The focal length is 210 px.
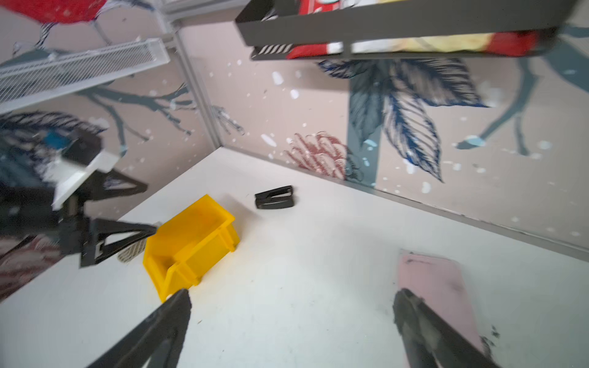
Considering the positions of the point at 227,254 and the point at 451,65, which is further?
the point at 227,254

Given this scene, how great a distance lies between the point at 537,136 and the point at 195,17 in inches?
32.28

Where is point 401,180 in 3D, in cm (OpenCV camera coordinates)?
(26.8, 0.0, 51.5)

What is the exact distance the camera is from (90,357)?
1.147ft

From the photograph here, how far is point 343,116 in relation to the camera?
0.516m

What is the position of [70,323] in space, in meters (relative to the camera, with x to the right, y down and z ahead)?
(-0.430, 0.256, 0.396)

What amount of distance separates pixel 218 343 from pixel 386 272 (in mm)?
312

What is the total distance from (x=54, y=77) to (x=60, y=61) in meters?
0.036

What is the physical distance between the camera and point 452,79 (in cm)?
36.2

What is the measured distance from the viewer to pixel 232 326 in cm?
35.4

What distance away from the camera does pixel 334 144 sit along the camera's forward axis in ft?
1.881

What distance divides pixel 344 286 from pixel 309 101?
0.417m

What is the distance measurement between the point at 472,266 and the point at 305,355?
32.3 cm

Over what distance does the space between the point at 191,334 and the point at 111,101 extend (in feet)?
1.995

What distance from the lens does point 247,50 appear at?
56.6 cm

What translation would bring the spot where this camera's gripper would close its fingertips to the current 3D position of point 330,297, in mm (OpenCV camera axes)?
(65, 142, 270)

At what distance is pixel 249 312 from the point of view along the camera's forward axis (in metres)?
0.366

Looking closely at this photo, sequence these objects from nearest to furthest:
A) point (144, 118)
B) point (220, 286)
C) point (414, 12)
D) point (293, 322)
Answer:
point (414, 12) < point (293, 322) < point (220, 286) < point (144, 118)

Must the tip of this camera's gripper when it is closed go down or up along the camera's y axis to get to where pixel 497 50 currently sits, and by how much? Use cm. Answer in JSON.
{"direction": "up", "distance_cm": 17.1}

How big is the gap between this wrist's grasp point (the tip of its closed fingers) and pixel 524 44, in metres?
0.289

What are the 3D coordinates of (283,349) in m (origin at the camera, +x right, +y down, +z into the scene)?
(-0.015, 0.245, 0.320)

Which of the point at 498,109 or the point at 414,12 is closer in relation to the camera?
the point at 414,12

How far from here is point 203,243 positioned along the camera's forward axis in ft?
1.293

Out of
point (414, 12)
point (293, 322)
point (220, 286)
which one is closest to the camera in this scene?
point (414, 12)

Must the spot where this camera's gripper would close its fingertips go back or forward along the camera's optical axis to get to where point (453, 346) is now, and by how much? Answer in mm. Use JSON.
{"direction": "back", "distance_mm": 33}

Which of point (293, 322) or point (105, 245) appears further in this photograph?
point (293, 322)

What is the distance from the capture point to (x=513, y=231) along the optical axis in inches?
16.43
